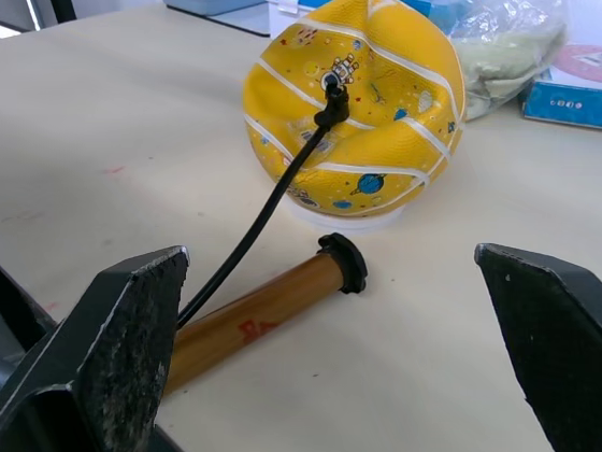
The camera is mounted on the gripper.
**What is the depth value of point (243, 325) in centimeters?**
25.1 centimeters from the camera.

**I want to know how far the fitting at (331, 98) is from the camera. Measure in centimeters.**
Depth: 31.7 centimeters.

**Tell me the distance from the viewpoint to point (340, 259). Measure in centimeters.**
Estimated at 28.8 centimeters.

